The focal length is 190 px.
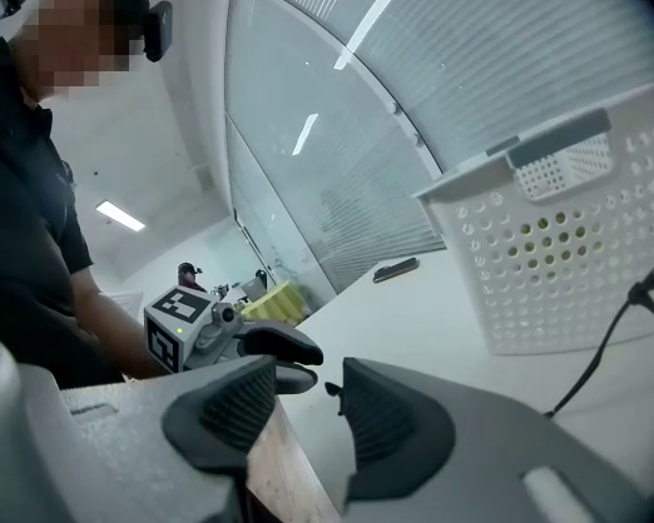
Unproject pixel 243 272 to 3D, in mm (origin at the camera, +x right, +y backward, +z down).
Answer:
(-1697, -3621, 219)

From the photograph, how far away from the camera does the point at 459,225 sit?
147mm

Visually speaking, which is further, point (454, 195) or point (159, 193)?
point (159, 193)

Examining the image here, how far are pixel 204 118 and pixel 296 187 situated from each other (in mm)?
1942

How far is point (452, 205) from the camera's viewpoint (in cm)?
14.2

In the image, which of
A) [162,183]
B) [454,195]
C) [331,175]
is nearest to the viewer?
[454,195]

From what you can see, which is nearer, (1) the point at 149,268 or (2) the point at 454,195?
(2) the point at 454,195

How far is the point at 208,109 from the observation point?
59.06 inches

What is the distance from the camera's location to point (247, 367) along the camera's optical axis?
0.287ft

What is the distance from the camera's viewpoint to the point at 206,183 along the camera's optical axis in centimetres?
345.0

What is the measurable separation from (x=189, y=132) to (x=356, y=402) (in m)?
3.622

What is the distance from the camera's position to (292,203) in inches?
52.38

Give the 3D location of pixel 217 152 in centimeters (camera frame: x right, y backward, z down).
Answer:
(-144.5, -208.8, -149.9)

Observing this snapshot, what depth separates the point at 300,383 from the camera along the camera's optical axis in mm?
159

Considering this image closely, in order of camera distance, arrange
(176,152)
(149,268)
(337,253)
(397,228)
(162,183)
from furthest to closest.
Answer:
(149,268) > (162,183) > (176,152) > (337,253) > (397,228)

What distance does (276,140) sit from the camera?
1.023 metres

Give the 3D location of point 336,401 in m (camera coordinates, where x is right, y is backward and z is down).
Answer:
(0.019, -0.260, 0.221)

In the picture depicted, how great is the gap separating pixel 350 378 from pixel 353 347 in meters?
0.309

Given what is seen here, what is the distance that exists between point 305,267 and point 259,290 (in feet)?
3.062

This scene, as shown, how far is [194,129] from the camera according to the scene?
7.113ft

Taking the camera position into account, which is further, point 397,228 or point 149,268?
point 149,268

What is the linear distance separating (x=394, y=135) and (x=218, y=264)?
3899mm

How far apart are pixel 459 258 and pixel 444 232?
0.030m
